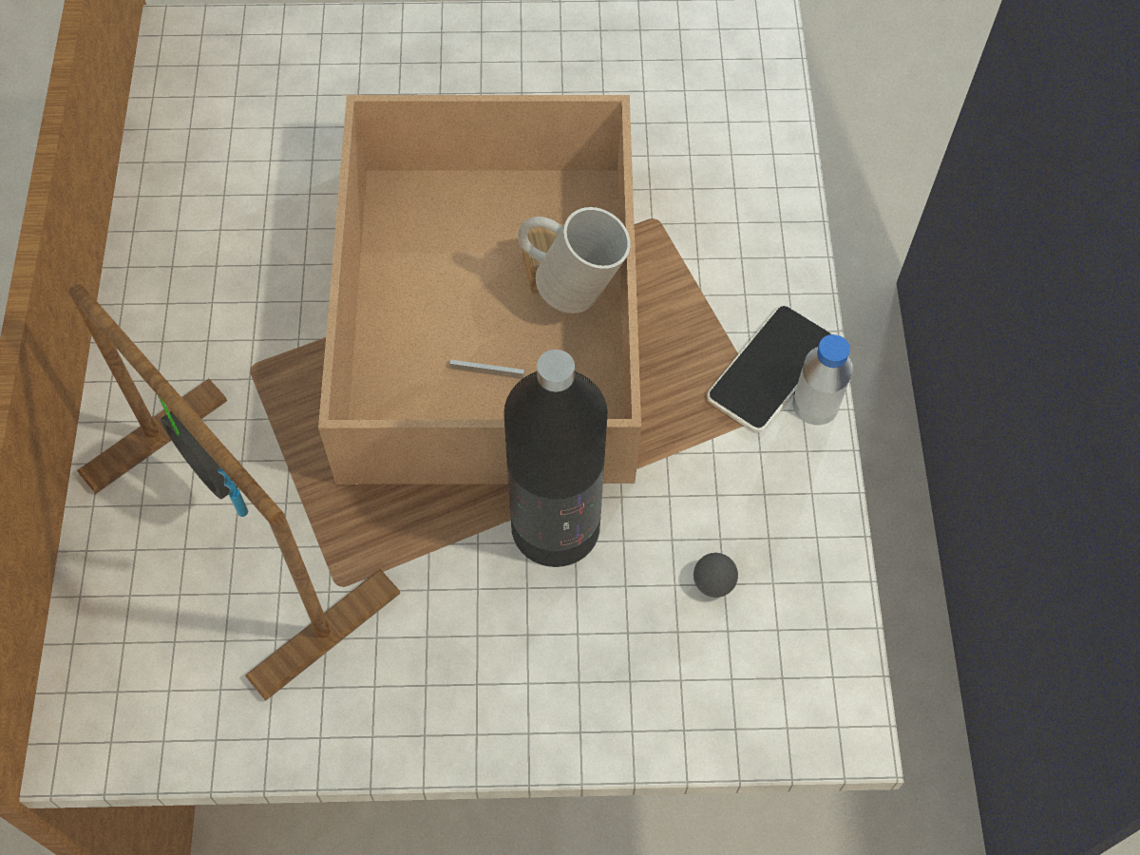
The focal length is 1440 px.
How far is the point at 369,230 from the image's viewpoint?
1.582 metres

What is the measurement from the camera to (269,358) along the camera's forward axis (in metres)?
1.507

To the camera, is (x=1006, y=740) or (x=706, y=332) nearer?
(x=706, y=332)

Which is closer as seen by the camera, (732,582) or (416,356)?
(732,582)

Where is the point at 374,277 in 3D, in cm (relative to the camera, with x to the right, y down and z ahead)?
(-21.1, -16.2, 155.2)

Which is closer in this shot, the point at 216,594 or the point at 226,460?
the point at 226,460

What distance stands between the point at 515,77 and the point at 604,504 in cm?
56.4

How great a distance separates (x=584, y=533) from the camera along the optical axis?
1351 mm

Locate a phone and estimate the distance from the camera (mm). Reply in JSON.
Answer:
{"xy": [767, 370], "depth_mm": 1496}

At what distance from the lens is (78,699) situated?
133.2 centimetres

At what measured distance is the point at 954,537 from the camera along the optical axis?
6.666ft

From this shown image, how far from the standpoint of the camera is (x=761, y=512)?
4.688 ft

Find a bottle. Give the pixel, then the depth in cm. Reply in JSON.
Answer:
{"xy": [824, 381], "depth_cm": 140.4}

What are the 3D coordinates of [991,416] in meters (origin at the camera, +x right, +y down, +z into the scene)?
(0.544, -0.014, 1.855)

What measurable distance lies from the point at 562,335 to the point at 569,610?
30.7 centimetres

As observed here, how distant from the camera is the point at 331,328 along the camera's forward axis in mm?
1384

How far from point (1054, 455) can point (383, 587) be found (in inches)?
30.71

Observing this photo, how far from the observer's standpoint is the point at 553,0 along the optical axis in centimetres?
175.0

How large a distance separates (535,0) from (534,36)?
0.058m
